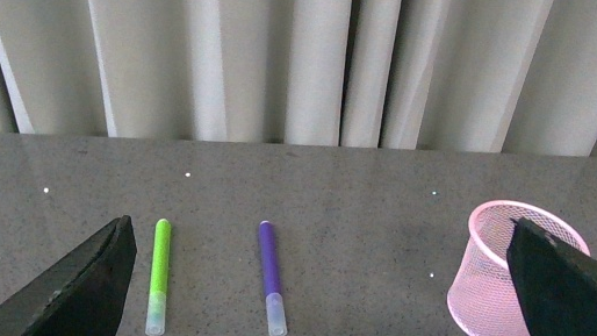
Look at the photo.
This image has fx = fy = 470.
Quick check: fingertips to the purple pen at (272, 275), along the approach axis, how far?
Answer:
I'd say 23.8cm.
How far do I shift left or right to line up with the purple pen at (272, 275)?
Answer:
Best guess: 1.1cm left.
